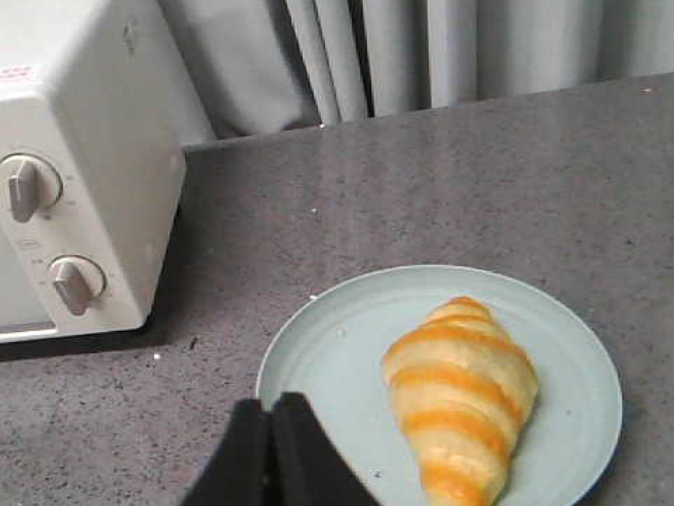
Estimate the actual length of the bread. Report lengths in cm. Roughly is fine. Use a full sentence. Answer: The physical length of the bread comes to roughly 11 cm.
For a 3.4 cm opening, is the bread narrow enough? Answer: No
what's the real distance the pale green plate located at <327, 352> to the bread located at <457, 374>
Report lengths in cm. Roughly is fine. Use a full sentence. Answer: The distance separating the pale green plate located at <327, 352> and the bread located at <457, 374> is roughly 11 cm.
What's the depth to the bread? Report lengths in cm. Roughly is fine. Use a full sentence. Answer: By my estimate, the bread is 37 cm from the camera.
